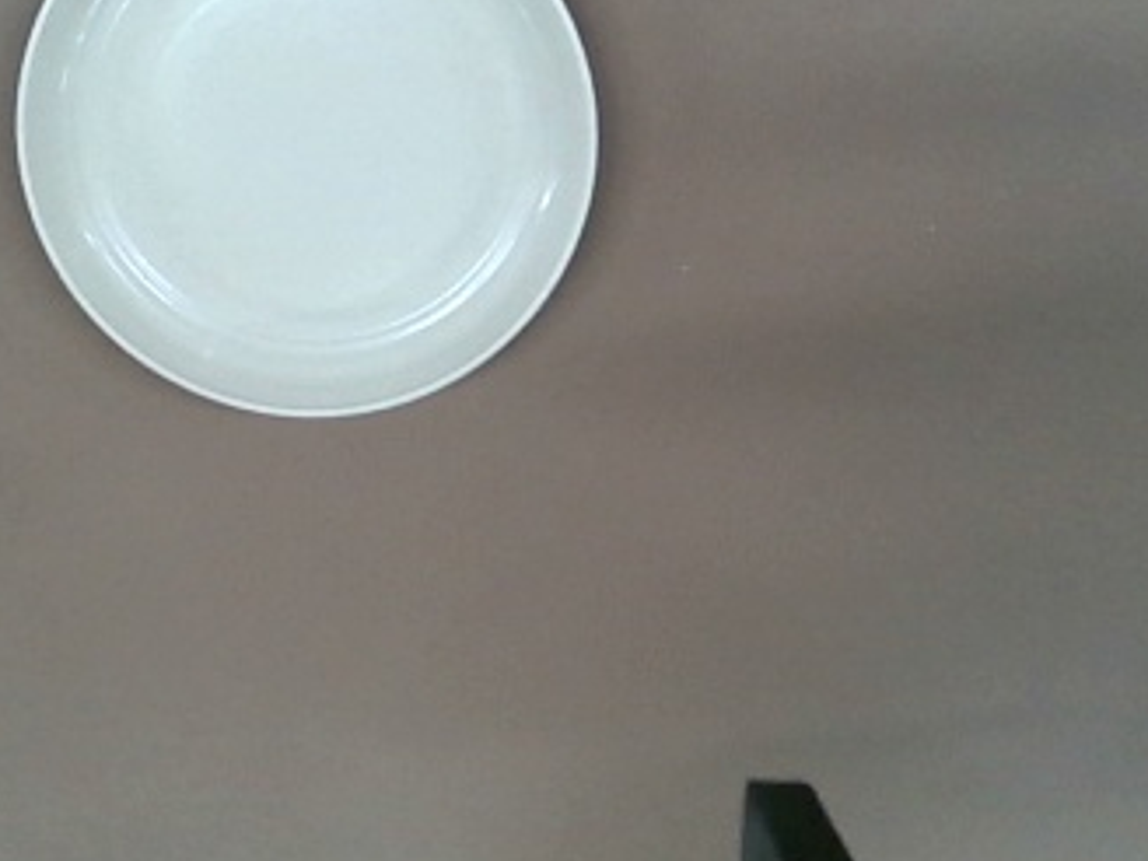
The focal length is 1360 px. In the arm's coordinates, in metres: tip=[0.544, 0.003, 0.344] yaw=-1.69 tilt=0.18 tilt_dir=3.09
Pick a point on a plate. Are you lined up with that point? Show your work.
Plate: at (309, 134)
Going straight down, the gripper lands at: (395, 203)
Error right in the picture ≈ -0.030 m
Error up in the picture ≈ 0.026 m
Picture right, in the arm's axes = (cos(yaw), sin(yaw)) = (cos(-1.69), sin(-1.69)) = (-0.119, -0.993)
Picture up, in the arm's axes = (-sin(yaw), cos(yaw)) = (0.993, -0.119)
Move = error right * picture right + error up * picture up = -0.030 * (-0.119, -0.993) + 0.026 * (0.993, -0.119) = (0.029, 0.027) m
Goal = tip + move = (0.544, 0.003) + (0.029, 0.027) = (0.573, 0.030) m
Length of the move = sqrt(0.029^2 + 0.027^2) = 0.040 m
Lined up (within 0.02 m)? 0.040 >= 0.02, so no
